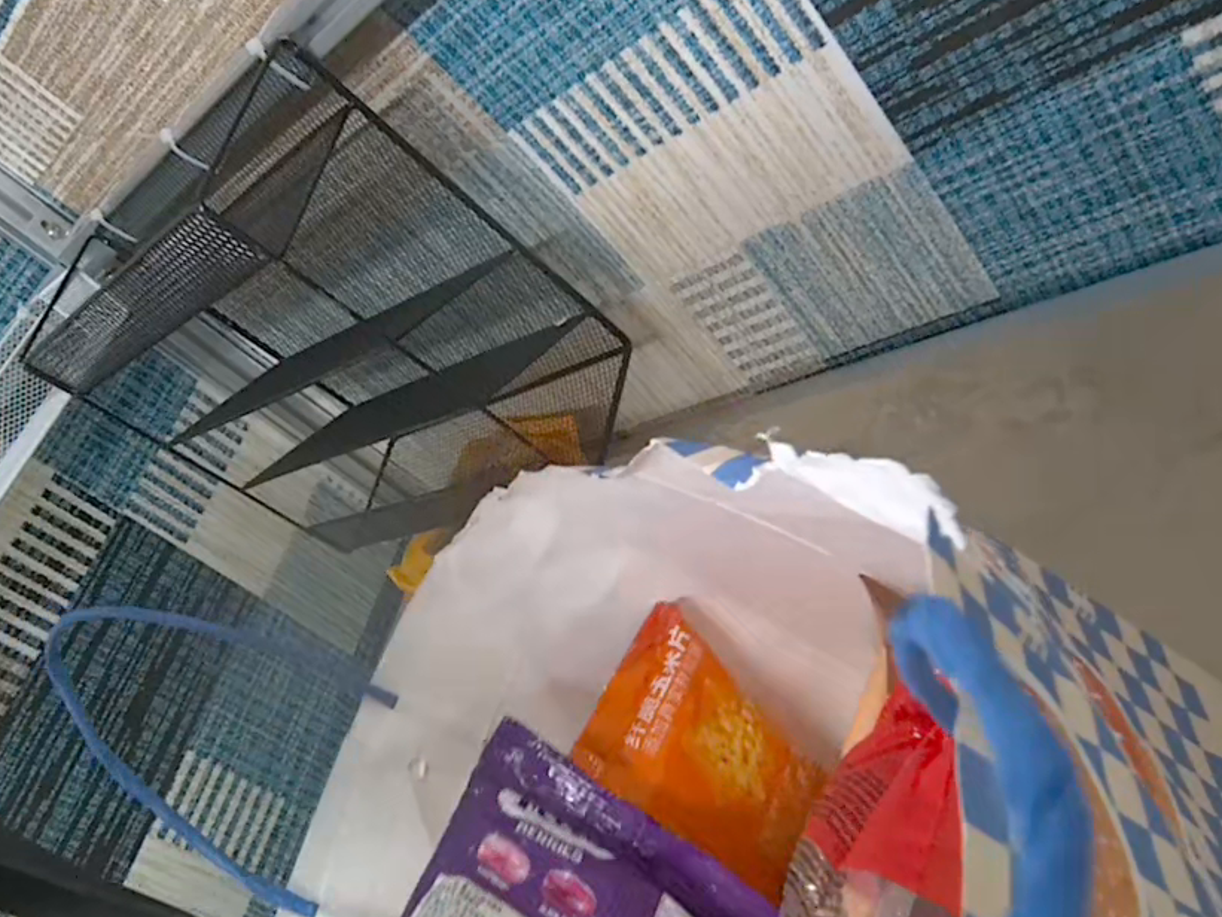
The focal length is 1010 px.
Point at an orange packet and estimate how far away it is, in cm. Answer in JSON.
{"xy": [685, 746], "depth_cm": 34.3}
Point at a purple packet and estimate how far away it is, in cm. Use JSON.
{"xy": [555, 871], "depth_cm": 31.7}
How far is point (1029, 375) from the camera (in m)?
0.579
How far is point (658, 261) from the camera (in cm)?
71.4
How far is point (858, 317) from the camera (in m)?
0.693
